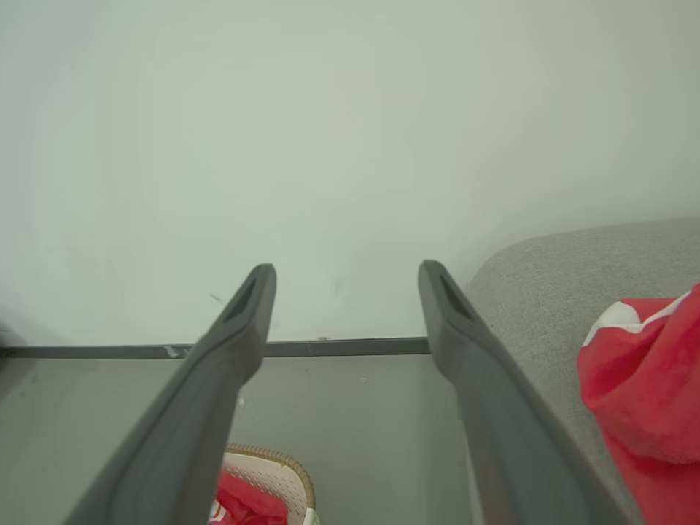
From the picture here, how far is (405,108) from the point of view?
45.3cm

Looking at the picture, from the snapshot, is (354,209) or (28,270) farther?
(28,270)

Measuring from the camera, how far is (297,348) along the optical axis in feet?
2.58

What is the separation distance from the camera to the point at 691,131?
41.9 centimetres

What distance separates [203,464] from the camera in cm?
6.4

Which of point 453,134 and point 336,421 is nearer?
point 453,134

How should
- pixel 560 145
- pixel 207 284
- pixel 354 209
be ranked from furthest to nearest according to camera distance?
pixel 207 284 > pixel 354 209 > pixel 560 145

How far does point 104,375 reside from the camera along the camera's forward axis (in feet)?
2.88

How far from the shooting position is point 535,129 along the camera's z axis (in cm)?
44.6

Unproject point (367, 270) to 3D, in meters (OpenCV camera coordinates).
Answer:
(0.032, 0.013, 0.626)

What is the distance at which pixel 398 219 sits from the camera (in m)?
0.55

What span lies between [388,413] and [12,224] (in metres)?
0.84

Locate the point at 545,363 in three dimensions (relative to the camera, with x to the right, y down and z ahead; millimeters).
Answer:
(147, 76, 280)

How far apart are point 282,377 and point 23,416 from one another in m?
0.66

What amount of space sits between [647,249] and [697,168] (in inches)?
8.38

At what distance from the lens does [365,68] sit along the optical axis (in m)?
0.43

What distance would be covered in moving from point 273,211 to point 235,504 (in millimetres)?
421

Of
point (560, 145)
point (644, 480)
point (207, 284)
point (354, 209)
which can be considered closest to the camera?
point (644, 480)

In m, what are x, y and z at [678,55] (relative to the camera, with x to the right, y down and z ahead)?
(0.339, -0.214, 0.376)

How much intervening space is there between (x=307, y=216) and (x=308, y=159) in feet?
0.31

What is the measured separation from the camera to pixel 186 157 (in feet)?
1.78

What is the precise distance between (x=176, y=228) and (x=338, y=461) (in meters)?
0.49
